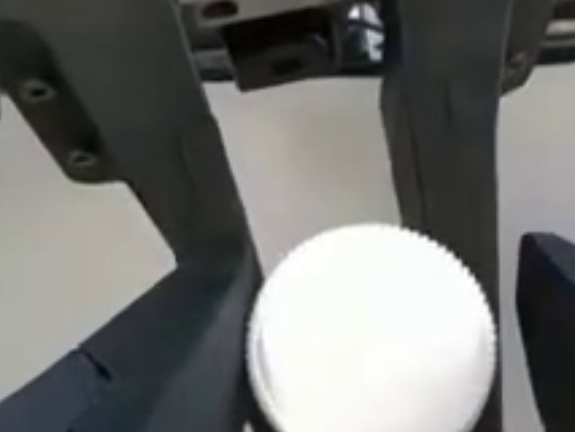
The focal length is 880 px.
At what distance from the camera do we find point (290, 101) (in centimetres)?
64.1

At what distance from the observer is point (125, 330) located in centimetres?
8.0

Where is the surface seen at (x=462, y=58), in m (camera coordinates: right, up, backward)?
(0.024, 0.022, -0.119)

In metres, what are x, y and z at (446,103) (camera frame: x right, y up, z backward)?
(0.022, 0.015, -0.118)

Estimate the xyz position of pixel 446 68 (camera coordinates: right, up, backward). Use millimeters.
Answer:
(22, 20, -119)

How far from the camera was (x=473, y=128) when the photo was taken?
0.388ft

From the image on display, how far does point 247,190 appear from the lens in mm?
587

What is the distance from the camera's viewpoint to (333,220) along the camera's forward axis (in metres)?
0.562

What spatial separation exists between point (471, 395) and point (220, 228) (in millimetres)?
45

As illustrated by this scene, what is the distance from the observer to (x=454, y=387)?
0.288ft

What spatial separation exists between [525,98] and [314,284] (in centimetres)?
56.0

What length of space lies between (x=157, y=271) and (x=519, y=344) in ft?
0.725

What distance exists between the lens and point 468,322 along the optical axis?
0.089m

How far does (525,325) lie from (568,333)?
1.5 cm

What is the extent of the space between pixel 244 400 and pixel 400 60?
0.169 feet

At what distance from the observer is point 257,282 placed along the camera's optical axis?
10.7 cm

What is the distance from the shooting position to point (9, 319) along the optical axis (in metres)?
0.543
